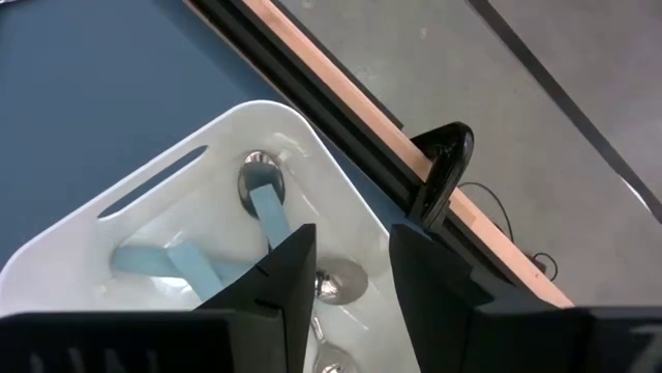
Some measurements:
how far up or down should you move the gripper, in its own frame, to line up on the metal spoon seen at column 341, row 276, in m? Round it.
0.08 down
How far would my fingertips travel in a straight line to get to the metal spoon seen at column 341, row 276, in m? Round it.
0.12
